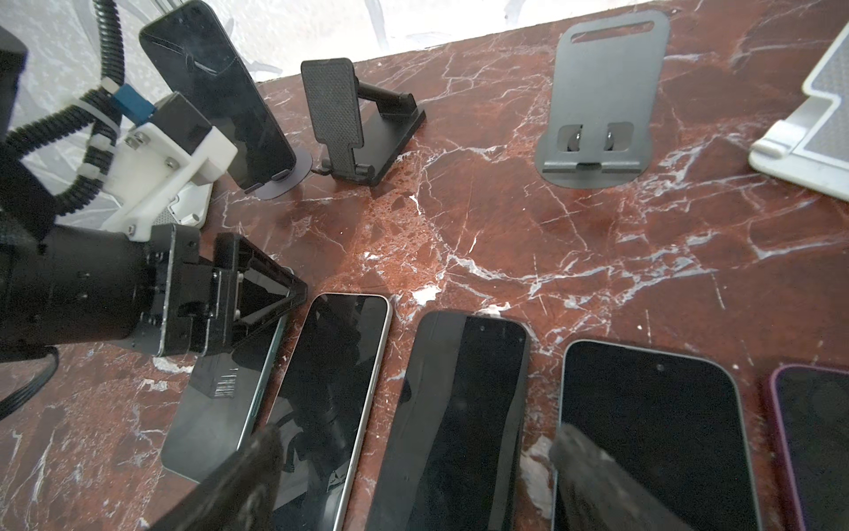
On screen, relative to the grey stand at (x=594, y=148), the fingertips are lower.
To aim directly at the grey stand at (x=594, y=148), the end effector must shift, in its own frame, up.
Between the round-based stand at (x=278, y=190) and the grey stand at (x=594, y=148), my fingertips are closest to the grey stand.
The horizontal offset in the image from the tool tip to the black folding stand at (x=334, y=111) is 70 mm to the left.
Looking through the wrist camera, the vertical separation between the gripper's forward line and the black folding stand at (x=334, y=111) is 84 mm up.
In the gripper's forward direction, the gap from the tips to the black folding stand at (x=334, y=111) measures 250 mm.
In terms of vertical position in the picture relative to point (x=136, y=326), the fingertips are further down.
